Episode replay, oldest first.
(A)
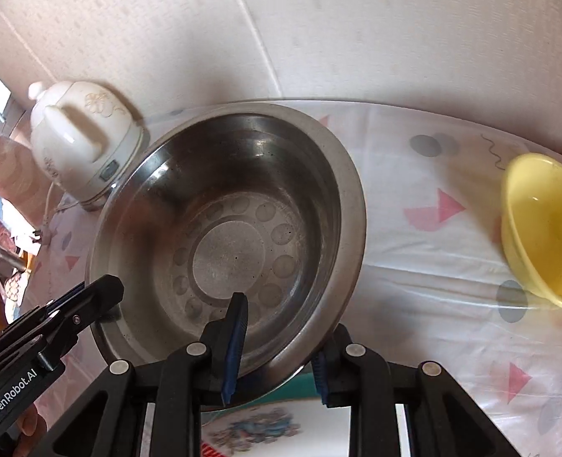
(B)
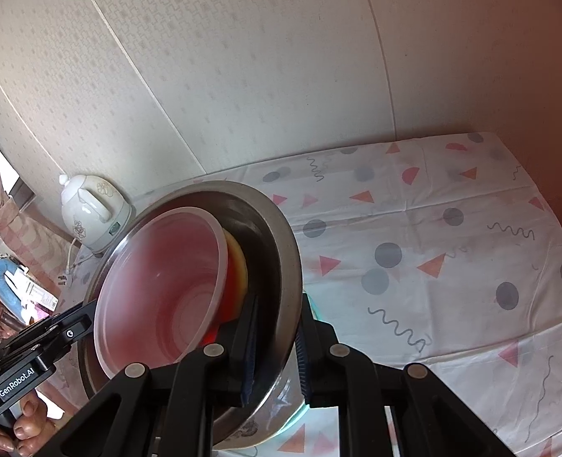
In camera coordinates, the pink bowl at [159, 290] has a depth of 174 mm.
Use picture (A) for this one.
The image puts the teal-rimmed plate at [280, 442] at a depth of 101 mm.
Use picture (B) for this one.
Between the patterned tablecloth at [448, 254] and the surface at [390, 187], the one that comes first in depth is the patterned tablecloth at [448, 254].
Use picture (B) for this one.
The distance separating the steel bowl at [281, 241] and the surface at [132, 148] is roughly 510 mm.
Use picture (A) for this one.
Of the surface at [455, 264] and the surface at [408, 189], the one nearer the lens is the surface at [455, 264].
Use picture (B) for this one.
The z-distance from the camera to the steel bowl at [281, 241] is 122 mm.
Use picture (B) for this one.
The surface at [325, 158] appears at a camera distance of 417 mm.
